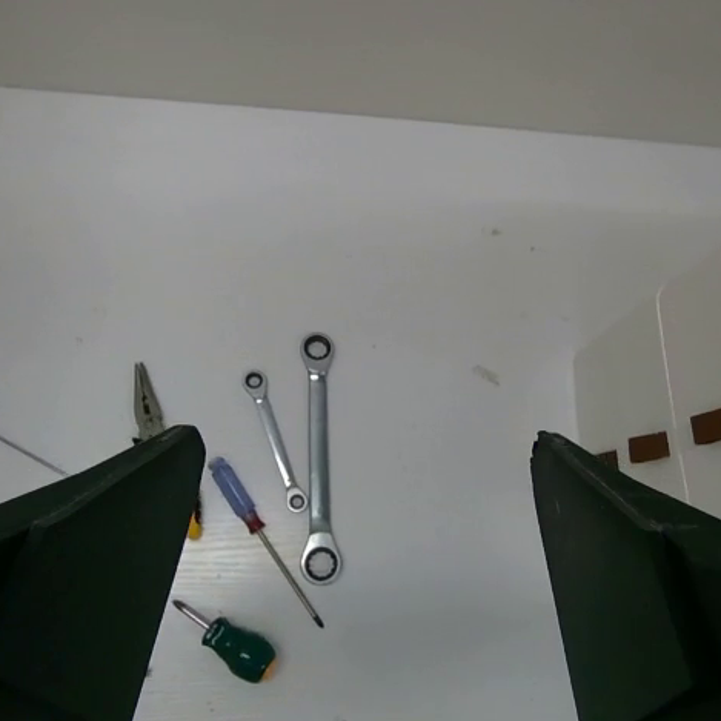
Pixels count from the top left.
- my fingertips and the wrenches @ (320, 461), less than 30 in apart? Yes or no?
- yes
